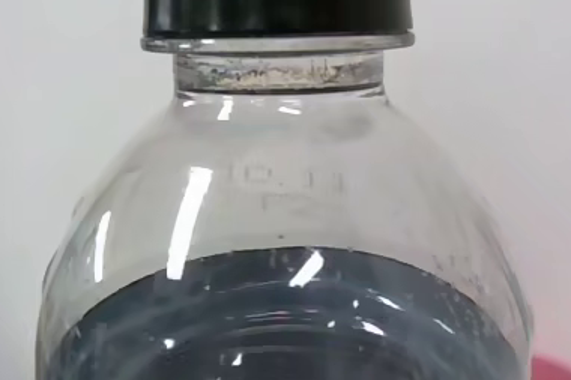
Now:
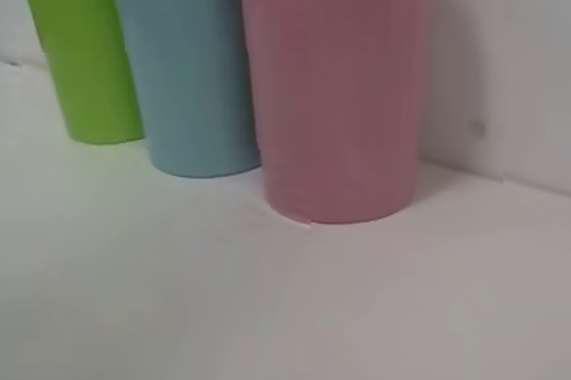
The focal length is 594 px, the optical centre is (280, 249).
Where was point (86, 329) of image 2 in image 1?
out of view
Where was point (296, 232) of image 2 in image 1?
out of view
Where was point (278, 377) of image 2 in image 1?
out of view
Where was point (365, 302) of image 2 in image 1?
out of view
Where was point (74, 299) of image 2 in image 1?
out of view
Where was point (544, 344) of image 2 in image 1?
out of view
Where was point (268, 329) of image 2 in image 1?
out of view
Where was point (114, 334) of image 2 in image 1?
out of view
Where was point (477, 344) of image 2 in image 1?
out of view
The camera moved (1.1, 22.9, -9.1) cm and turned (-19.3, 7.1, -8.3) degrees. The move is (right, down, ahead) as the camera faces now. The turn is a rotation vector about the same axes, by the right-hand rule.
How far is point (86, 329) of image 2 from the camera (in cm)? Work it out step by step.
Match in image 1: out of view, so can't triangulate
Depth ~ 42.7 cm
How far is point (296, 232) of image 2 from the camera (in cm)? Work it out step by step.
Match in image 1: out of view, so can't triangulate
Depth ~ 52.1 cm
